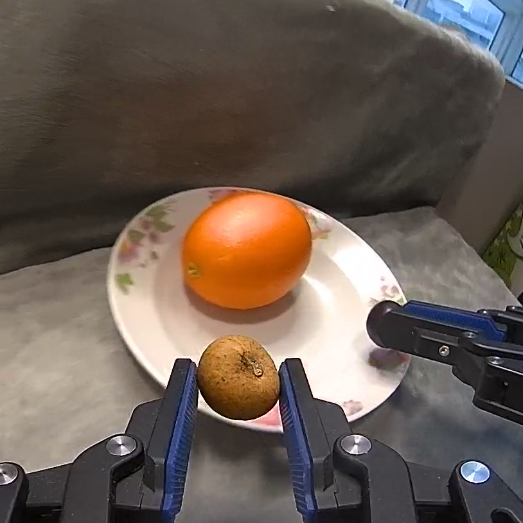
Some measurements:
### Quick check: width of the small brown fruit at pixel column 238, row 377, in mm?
Approx. 25mm

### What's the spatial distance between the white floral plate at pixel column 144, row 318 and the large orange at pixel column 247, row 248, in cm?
Approx. 6.2cm

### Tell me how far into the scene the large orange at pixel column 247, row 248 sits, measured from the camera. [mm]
Approx. 197mm

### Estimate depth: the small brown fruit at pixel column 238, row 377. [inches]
Approx. 4.4in

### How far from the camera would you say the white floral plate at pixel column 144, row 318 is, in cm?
Approx. 19.3cm

